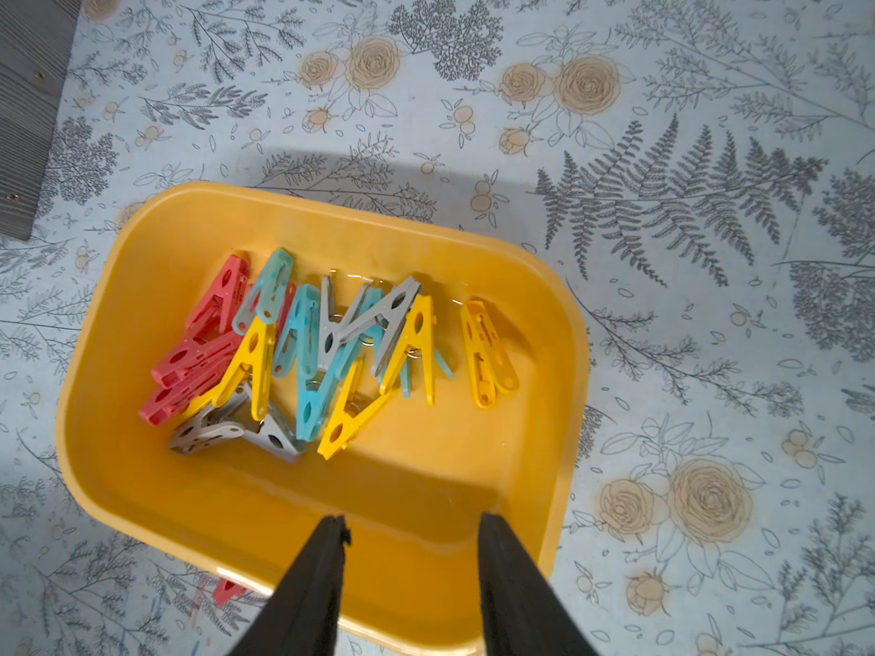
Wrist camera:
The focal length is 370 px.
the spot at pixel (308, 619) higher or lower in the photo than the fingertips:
lower
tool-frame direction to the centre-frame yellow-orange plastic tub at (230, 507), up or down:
down
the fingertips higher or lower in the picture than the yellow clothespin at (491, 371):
lower
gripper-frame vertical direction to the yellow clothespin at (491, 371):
down
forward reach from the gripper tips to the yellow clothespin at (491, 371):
11.2 centimeters
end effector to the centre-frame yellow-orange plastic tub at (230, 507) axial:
7.9 centimeters
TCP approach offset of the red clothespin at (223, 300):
16.8 centimeters
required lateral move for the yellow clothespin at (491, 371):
right
